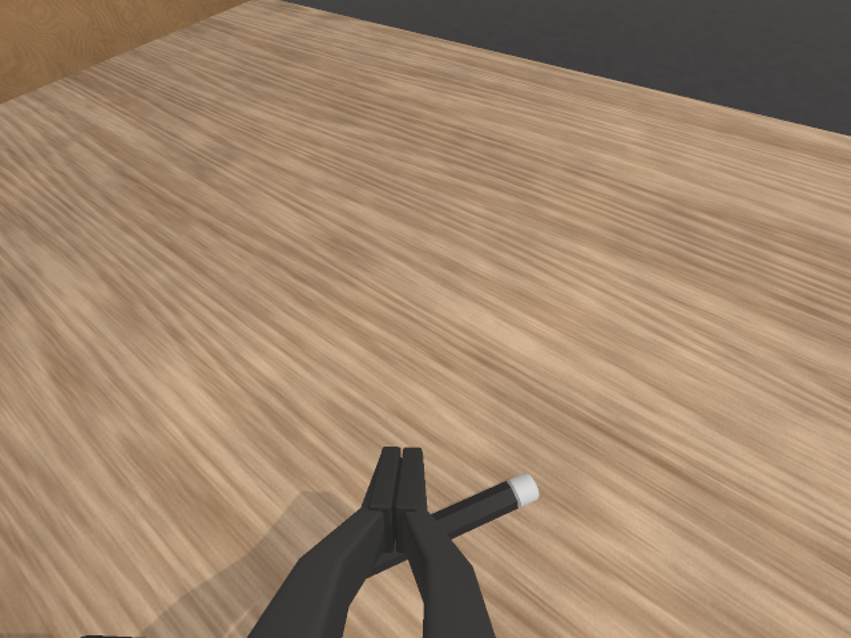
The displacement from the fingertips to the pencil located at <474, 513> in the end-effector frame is 2.3 cm right, 2.5 cm down and 0.6 cm forward.
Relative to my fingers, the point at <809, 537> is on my right.
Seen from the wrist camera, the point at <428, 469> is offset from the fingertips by 0.7 cm right.
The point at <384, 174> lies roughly 18.8 cm from the fingertips.
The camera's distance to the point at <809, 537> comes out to 10.8 cm.
